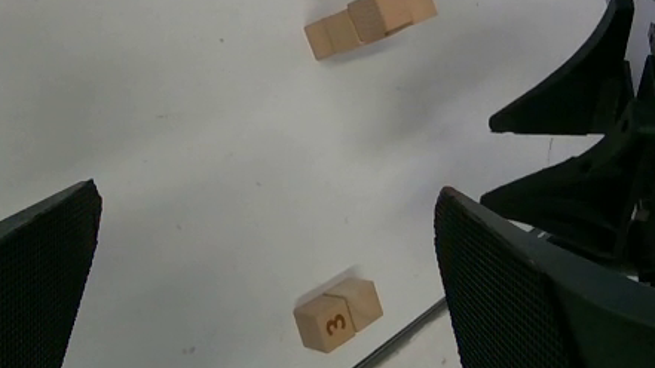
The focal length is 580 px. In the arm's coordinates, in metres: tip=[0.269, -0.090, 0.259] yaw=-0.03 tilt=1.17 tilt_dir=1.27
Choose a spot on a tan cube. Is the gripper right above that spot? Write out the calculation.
Tan cube: pixel (326, 324)
Going straight down, the gripper lands at: (55, 221)
Offset right in the picture ≈ 0.190 m
Offset up in the picture ≈ -0.067 m
Picture right, in the arm's axes = (cos(yaw), sin(yaw)) = (cos(-0.03), sin(-0.03)) = (1.000, -0.030)
Picture up, in the arm's axes = (-sin(yaw), cos(yaw)) = (0.030, 1.000)
Move = offset right * picture right + offset up * picture up = 0.190 * (1.000, -0.030) + (-0.067) * (0.030, 1.000) = (0.188, -0.073) m
New position = tip + move = (0.269, -0.090) + (0.188, -0.073) = (0.457, -0.163) m
Length of the move = sqrt(0.188^2 + (-0.073)^2) = 0.202 m
Lined up (within 0.02 m)? 0.202 >= 0.02, so no
